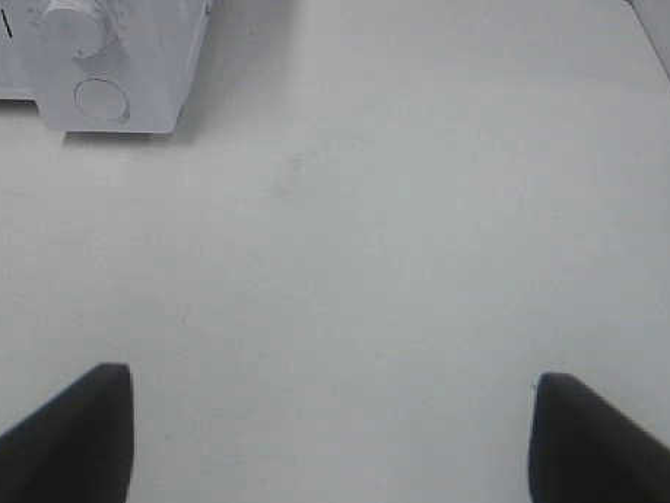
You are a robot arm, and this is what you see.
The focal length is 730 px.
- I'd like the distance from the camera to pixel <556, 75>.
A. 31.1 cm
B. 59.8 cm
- B. 59.8 cm
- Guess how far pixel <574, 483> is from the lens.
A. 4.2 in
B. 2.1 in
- A. 4.2 in
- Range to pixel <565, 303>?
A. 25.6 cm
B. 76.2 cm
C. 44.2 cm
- C. 44.2 cm
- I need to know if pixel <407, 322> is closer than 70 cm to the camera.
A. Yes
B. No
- A. Yes
